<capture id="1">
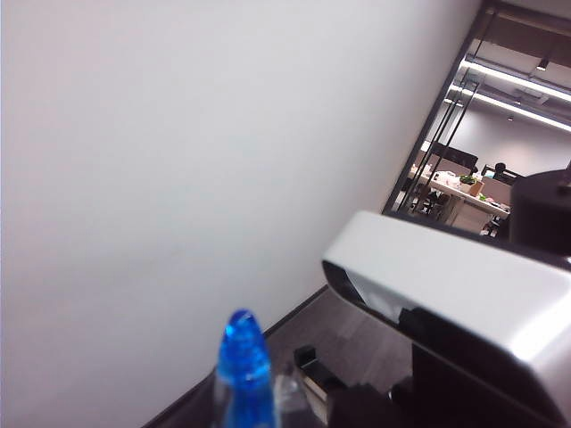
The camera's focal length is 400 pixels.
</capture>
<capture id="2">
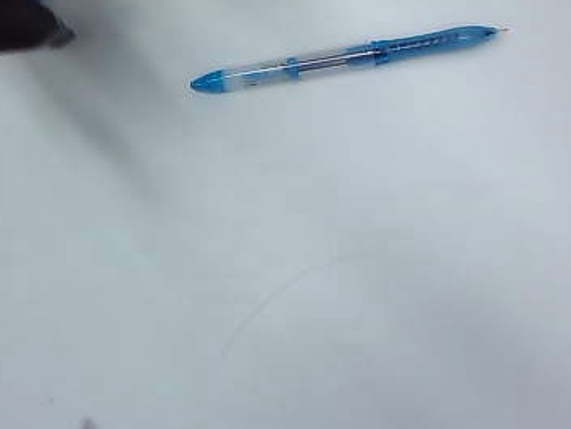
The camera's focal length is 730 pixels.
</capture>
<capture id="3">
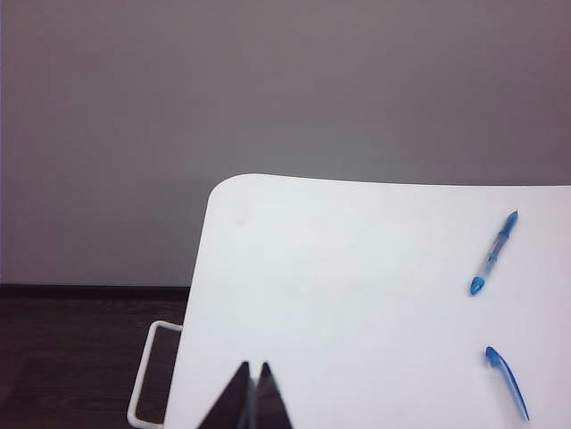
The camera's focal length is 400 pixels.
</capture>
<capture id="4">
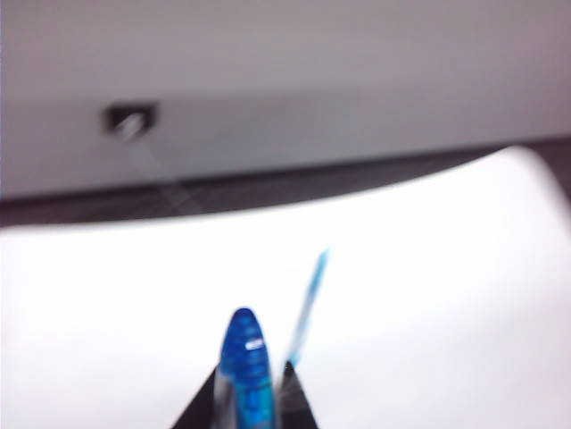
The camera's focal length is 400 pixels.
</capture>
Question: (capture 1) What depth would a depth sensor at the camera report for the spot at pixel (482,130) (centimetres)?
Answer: 465cm

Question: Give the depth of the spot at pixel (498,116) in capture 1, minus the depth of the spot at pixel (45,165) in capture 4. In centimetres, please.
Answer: 380cm

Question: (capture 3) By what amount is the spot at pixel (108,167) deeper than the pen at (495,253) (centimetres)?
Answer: 51cm

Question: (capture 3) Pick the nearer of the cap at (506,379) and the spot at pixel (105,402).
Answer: The cap at (506,379)

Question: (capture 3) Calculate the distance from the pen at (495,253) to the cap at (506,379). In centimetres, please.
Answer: 13cm

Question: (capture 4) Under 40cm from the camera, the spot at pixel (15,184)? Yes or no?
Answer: No

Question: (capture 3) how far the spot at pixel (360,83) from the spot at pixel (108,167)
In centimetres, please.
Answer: 57cm

